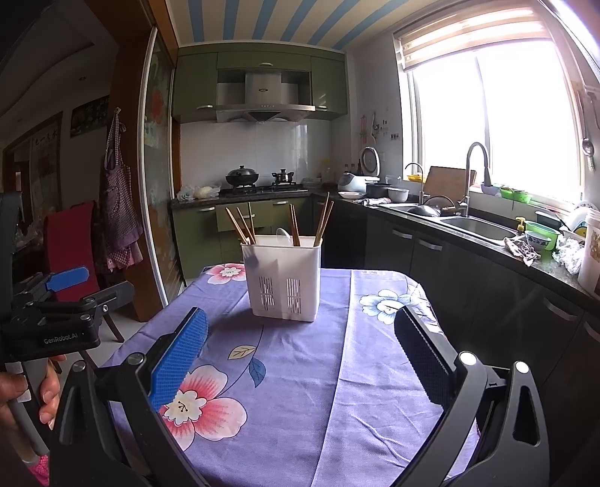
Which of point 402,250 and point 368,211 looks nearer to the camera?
point 402,250

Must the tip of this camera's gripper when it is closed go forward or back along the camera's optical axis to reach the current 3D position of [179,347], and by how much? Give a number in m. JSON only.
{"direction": "back", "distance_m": 0.043}

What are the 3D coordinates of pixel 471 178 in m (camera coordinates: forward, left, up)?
(1.075, -1.058, 0.421)

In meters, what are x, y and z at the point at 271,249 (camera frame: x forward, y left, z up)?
(0.406, 0.047, -0.004)

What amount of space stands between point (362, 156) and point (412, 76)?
0.938 meters

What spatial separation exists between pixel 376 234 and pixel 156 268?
4.585 feet

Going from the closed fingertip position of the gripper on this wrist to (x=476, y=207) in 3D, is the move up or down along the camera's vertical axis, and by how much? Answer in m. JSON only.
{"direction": "up", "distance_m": 0.275}

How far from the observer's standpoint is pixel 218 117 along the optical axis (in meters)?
1.937

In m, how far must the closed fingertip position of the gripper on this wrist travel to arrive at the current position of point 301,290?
0.298

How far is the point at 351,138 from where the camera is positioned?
216.8 centimetres

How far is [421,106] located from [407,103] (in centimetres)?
12.6

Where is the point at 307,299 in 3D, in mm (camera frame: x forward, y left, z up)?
(429, -17, -99)

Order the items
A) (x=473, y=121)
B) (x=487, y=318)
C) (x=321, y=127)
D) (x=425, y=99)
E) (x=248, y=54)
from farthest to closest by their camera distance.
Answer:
(x=321, y=127) → (x=248, y=54) → (x=425, y=99) → (x=473, y=121) → (x=487, y=318)

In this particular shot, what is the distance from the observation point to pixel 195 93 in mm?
1664

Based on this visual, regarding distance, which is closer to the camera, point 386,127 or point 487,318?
point 487,318

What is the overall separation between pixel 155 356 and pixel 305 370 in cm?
30.4

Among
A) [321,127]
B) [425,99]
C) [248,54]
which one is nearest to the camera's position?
[425,99]

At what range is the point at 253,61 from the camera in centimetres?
169.8

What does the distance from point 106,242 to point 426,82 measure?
8.765 ft

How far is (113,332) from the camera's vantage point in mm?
1159

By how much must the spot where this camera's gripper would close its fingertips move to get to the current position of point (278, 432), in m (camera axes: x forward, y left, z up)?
(0.090, 0.026, -0.195)

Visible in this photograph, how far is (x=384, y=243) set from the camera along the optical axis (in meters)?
1.188

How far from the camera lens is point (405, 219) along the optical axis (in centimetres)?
99.7

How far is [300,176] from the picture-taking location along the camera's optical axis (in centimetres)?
261.4

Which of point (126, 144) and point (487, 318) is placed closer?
point (487, 318)

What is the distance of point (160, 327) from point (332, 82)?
2.577 meters

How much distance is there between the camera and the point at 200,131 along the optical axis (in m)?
2.120
